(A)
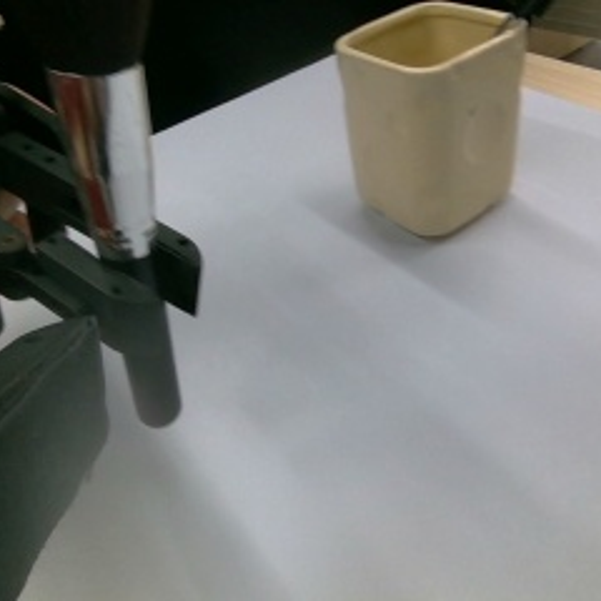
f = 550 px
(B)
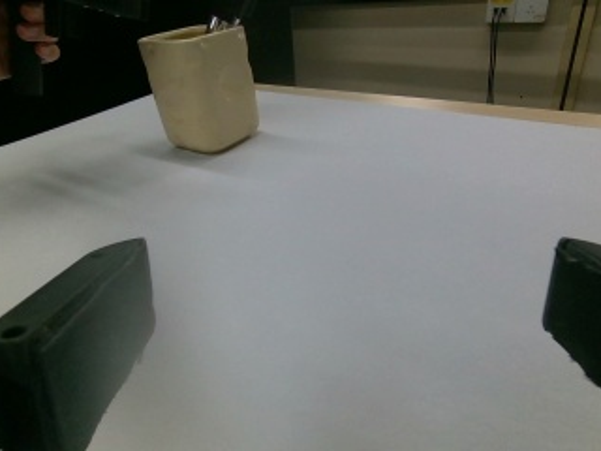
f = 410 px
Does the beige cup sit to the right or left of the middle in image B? left
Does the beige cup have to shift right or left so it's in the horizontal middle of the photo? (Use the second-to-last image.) left
